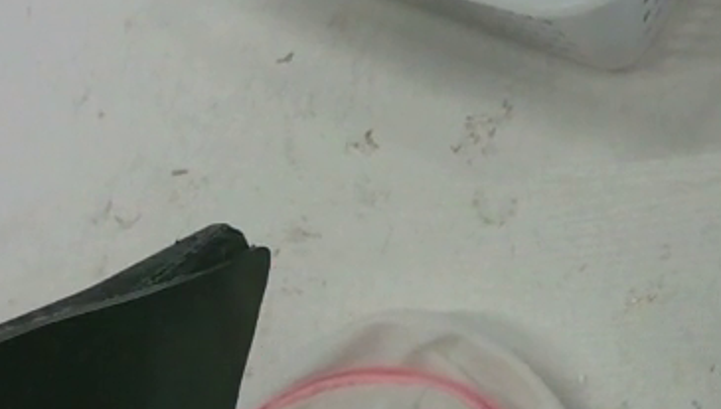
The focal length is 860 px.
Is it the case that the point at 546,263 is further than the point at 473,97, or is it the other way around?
the point at 473,97

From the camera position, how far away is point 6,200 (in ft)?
1.96

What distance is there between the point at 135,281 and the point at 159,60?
495mm

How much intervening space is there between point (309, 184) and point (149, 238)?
0.10 m

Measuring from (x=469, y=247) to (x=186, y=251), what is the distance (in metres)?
0.29

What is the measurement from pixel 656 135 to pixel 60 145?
1.295 feet

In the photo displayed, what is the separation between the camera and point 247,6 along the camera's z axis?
1.891ft

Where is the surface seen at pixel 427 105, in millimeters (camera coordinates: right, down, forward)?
(37, -53, 463)

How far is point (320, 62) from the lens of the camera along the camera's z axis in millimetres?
518

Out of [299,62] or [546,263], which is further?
[299,62]

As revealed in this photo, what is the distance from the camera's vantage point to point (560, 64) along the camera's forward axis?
17.01 inches

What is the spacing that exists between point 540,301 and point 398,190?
0.10 m

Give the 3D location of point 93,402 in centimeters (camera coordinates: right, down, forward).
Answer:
(-2.8, 2.1, 9.9)

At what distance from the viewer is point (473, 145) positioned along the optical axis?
1.430 ft

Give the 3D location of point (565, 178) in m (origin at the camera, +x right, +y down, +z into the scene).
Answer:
(0.098, -0.012, 0.400)

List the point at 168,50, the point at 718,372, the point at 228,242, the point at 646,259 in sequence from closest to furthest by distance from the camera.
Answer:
1. the point at 228,242
2. the point at 718,372
3. the point at 646,259
4. the point at 168,50

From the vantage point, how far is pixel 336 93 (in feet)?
1.64

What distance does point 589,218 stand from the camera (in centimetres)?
38.4

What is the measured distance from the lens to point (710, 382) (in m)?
0.33

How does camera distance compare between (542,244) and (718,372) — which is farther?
(542,244)

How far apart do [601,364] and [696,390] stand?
4.1cm

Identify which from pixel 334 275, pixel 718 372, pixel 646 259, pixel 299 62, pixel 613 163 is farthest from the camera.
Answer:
pixel 299 62

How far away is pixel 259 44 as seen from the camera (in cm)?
55.2
